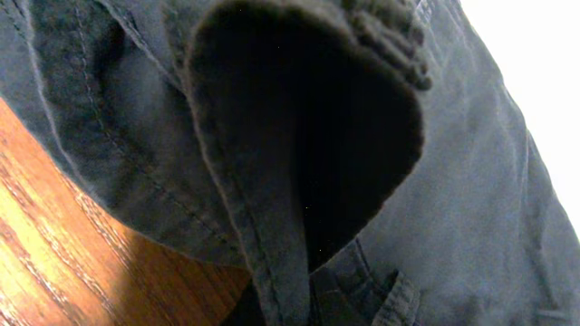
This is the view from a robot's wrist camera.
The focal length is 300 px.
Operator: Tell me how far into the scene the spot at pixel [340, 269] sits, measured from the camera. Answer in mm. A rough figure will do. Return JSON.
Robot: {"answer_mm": 125}
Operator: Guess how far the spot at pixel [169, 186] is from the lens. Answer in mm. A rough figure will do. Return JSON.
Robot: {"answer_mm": 84}
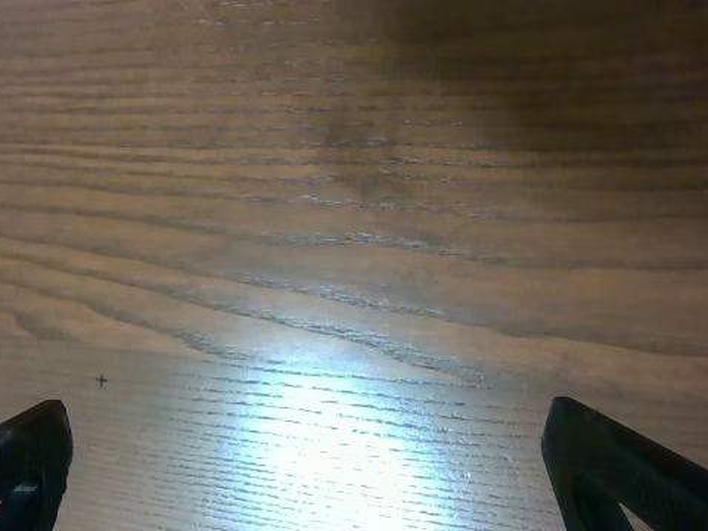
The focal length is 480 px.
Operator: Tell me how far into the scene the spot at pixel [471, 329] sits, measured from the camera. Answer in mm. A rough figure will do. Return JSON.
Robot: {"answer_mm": 188}
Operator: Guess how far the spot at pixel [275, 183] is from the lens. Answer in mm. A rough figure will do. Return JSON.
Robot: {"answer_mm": 192}
